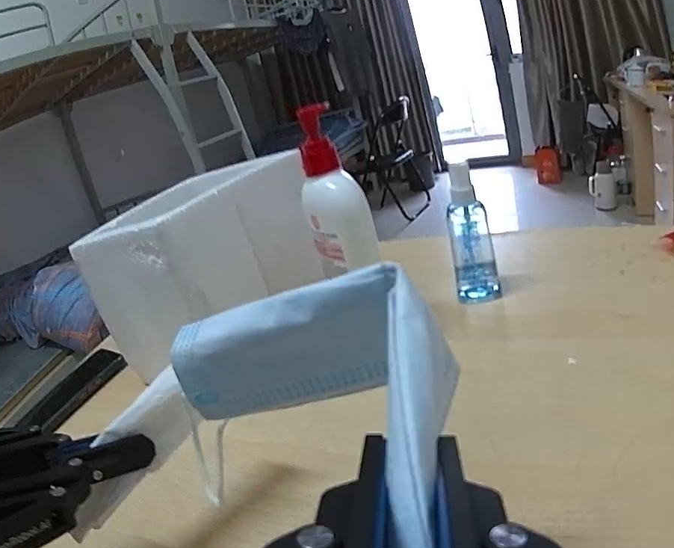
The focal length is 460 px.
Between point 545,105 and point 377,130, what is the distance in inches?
54.03

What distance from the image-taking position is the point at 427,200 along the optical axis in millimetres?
3193

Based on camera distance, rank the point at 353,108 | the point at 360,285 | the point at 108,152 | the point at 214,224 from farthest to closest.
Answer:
the point at 353,108 > the point at 108,152 > the point at 214,224 > the point at 360,285

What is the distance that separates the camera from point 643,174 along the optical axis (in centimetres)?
198.5

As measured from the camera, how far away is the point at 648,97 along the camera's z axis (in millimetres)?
1445

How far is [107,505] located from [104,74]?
252.8 centimetres

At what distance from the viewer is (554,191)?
2.772 meters

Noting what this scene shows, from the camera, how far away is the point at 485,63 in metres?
3.326

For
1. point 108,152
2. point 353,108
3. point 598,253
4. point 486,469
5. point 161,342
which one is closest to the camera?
point 486,469

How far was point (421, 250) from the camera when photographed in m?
0.534

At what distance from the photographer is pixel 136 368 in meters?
0.423

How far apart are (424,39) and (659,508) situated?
3.909m

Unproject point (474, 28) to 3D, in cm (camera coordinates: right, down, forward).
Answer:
(102.2, -203.4, 322.0)

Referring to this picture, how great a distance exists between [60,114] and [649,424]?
2.977m

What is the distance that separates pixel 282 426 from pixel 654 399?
10.10 inches

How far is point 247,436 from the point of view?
0.318 meters

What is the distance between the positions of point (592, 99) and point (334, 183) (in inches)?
115.74

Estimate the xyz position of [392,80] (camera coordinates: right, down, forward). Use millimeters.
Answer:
(406, -1604, 3525)

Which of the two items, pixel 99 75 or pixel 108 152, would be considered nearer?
pixel 99 75

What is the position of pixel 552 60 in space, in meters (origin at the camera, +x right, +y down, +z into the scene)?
(1.503, -1.637, 2.851)

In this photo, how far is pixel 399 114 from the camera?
8.894 feet

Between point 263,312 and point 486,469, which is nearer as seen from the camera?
point 263,312

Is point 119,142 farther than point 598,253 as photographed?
Yes
